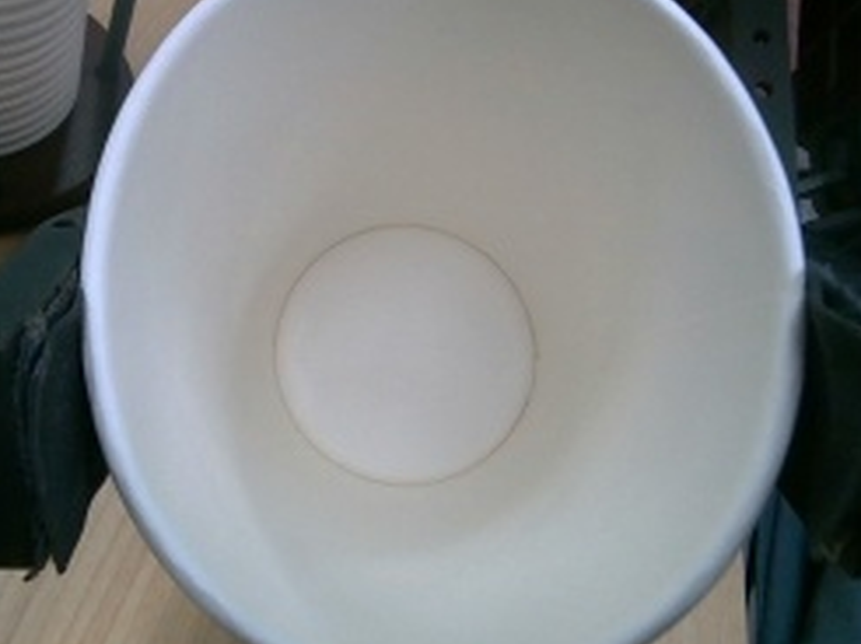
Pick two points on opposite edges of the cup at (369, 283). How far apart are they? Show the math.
Physical size ≈ 7.5 cm
Edges: (82, 283), (799, 283)
Apparent size = 799 - 82 = 717 px
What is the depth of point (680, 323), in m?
0.091
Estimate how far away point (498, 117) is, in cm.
10.3
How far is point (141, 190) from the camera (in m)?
0.083
